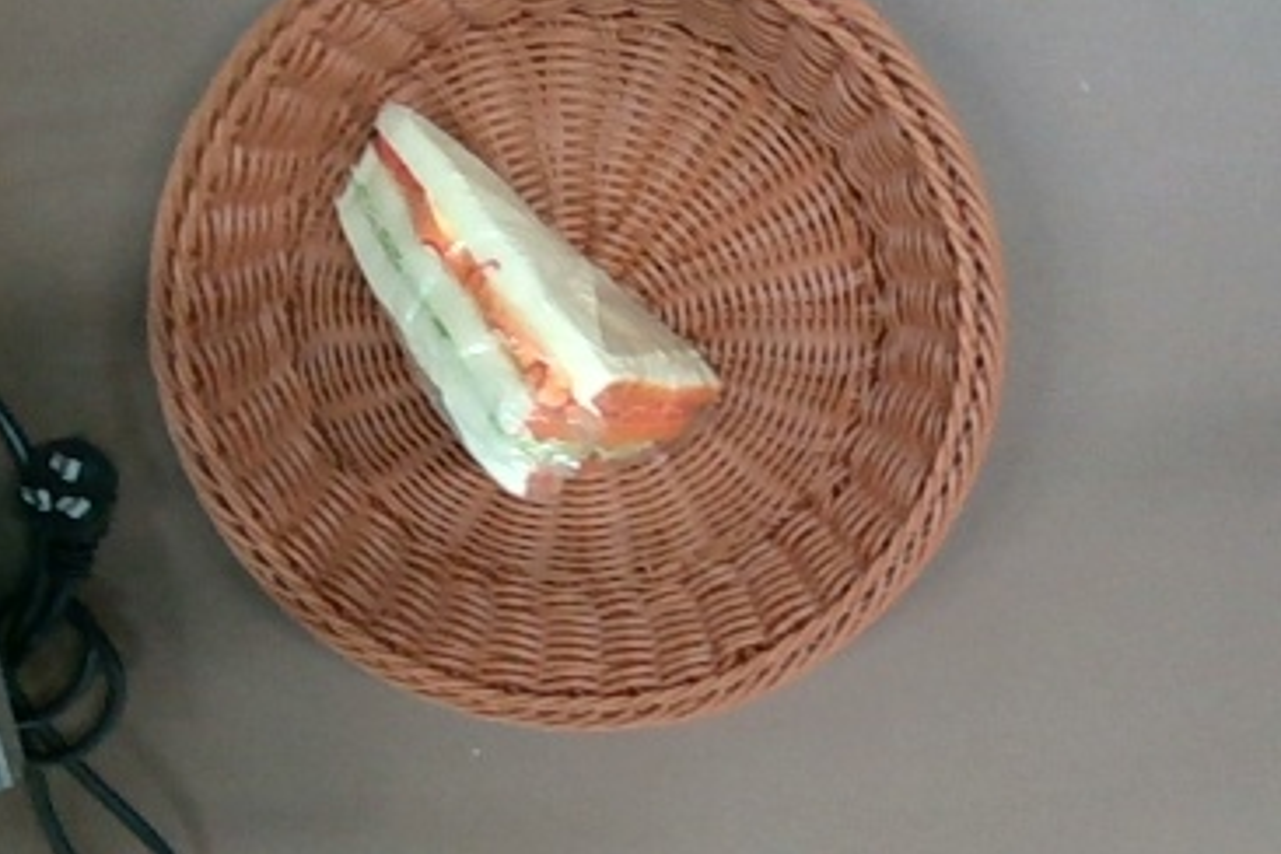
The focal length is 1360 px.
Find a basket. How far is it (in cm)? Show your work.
Pixel: (845, 547)
Edges: (223, 532), (932, 89)
Apparent size = sqrt((932 - 223)^2 + (532 - 89)^2) = 836 px
True size: about 29.4 cm
Depth = focal length * true size / apparent size = 1360 * 29.4 / 836 = 47.8 cm
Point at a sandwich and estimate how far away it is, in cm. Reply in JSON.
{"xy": [519, 309], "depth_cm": 42.2}
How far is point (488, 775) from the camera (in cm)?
57.6
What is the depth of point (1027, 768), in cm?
57.2
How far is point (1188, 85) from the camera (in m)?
0.489
